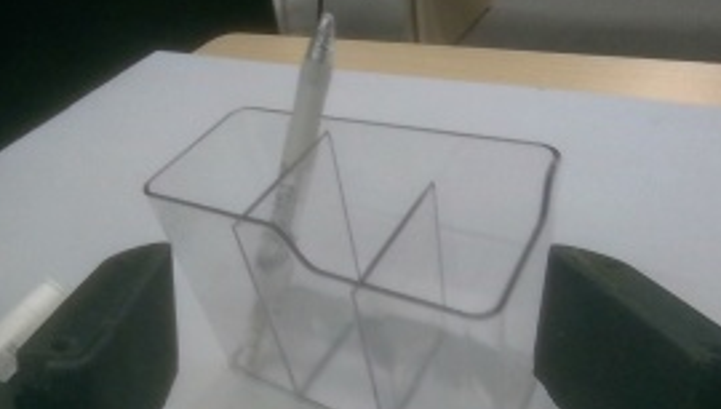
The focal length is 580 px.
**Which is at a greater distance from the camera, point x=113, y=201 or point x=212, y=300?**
point x=113, y=201

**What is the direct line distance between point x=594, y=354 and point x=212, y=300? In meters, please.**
roughly 0.167 m

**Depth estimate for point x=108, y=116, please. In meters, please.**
roughly 0.502 m

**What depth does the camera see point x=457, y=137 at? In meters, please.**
roughly 0.199 m

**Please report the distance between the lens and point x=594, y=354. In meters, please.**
roughly 0.089 m

